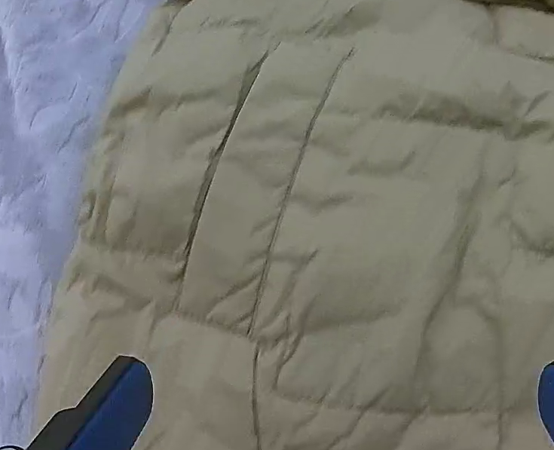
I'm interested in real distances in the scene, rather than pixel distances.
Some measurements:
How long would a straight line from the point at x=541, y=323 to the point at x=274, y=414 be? ~5.0 inches
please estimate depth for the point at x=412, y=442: Roughly 6.9 inches.
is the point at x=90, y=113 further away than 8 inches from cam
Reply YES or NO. YES
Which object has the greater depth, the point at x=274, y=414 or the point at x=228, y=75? That would be the point at x=228, y=75.
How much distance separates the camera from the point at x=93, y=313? Close to 8.2 inches.
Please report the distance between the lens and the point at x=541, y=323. Its depth is about 7.3 inches.
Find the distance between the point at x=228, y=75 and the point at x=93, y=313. roughly 5.4 inches
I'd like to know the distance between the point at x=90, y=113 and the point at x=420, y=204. Estimated: 8.0 inches.
